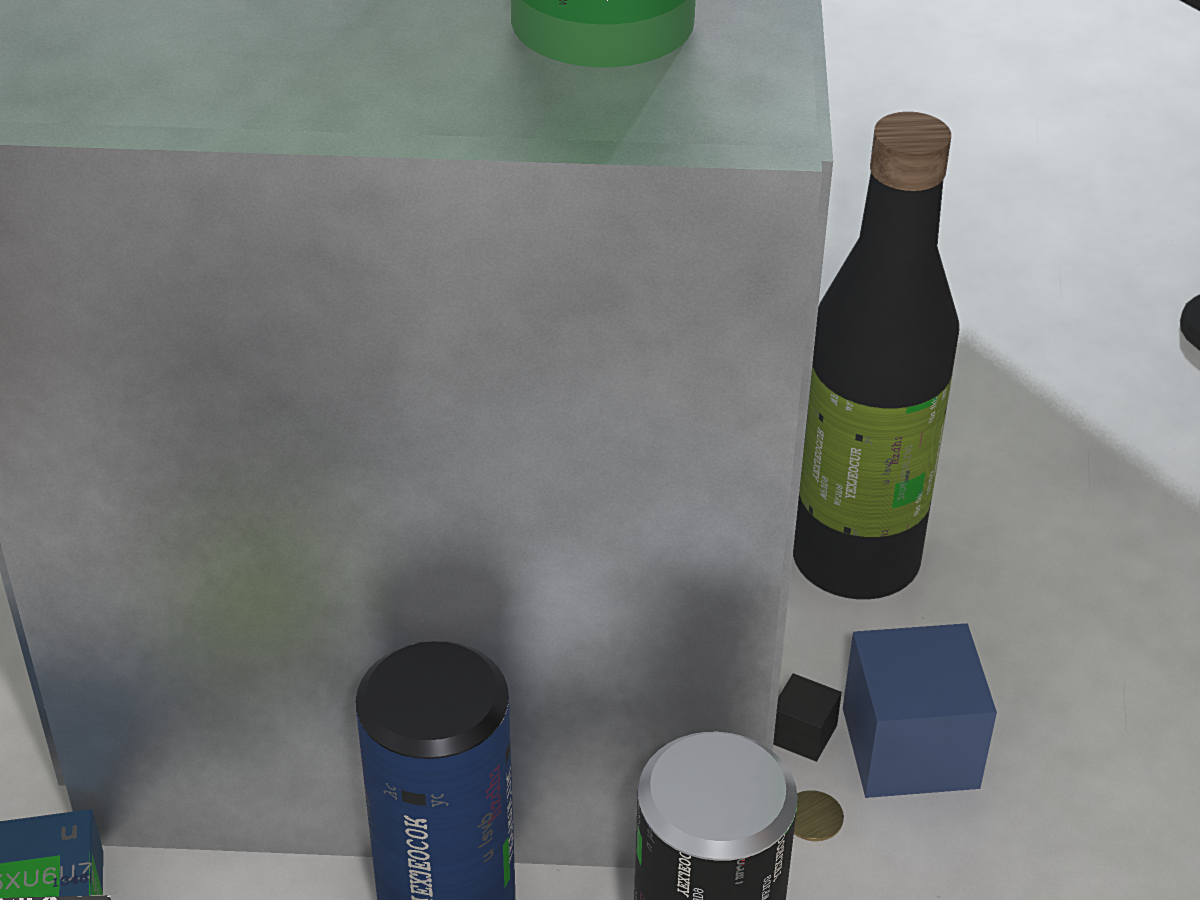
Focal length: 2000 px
Q1. In this photo, does the cube at [806, 716] lie less than 60 cm from the point the shot was taken from?
A1. no

Q2. The coin at [817, 816] is how far from the camera? Answer in a sentence.
A2. It's 81.8 cm away.

Q3. please estimate depth for the can at [438, 774]
Tell me briefly.
A3. Approximately 68.2 cm.

Q4. camera to the spot at [745, 807] longer than camera to the spot at [789, 676]?
A4. no

Q5. How far does the camera sit from the bottle at [880, 377]? Tell me briefly.
A5. Roughly 82.4 cm from the viewpoint.

Q6. Does the spot at [951, 646] appear closer to the camera than the spot at [606, 167] in this picture?
A6. no

Q7. Looking at this photo, what's the depth of the spot at [737, 258]? Tell me briefly.
A7. 59.7 cm from the camera.

Q8. Find the depth of the spot at [560, 277]. Tell me briefly.
A8. Approximately 60.4 cm.

